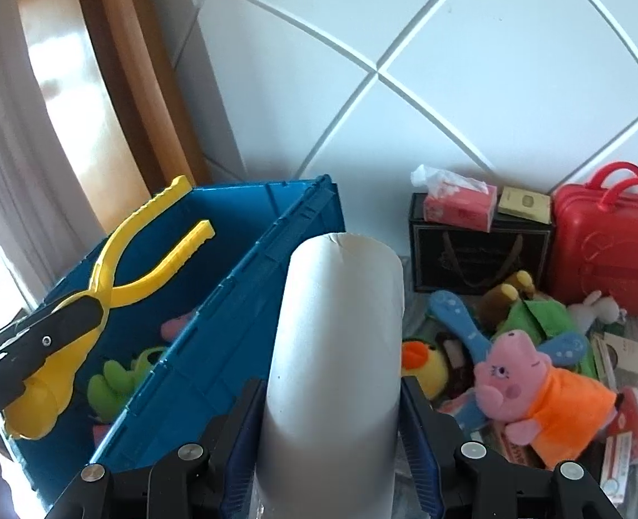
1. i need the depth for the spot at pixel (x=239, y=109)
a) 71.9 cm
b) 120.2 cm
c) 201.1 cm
a)
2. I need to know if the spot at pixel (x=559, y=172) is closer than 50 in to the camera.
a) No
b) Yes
b)
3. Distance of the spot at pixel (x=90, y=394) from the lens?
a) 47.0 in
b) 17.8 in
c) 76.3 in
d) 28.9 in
b)
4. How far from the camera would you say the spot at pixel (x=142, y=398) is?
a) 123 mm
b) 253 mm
b)
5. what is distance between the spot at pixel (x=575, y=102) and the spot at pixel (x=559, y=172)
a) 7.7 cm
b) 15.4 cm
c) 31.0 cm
b)
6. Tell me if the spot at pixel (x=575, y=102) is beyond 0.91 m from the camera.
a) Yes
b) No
b)
